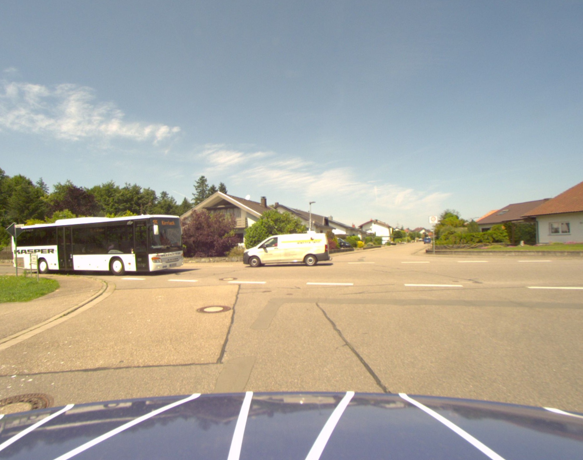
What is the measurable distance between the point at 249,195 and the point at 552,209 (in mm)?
34002

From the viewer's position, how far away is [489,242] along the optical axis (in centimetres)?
4170

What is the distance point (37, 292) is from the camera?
9.26 meters

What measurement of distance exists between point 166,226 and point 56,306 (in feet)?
24.5

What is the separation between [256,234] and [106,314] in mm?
22756

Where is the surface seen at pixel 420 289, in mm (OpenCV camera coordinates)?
(3731, 1809, 9545)

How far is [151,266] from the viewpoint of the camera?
533 inches

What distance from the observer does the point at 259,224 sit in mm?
31627

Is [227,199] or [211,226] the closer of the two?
[211,226]

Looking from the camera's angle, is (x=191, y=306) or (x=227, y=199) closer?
(x=191, y=306)

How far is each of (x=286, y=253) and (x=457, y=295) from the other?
31.4 feet

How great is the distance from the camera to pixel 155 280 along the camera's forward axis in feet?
42.3

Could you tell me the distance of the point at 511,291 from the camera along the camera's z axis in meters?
9.28

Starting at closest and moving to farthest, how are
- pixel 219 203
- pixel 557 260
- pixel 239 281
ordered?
pixel 239 281 < pixel 557 260 < pixel 219 203

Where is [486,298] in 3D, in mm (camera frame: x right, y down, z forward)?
(4711, 1731, 8130)

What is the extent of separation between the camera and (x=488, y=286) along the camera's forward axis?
1010 centimetres

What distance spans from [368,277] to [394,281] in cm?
121

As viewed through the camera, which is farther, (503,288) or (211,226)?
(211,226)

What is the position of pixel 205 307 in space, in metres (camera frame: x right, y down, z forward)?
(-2.29, 2.01, 7.46)

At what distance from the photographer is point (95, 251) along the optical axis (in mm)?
14994

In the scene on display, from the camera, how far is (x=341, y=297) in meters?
8.47

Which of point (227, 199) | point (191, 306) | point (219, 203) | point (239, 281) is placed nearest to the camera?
point (191, 306)

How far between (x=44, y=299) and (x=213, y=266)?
1206 cm
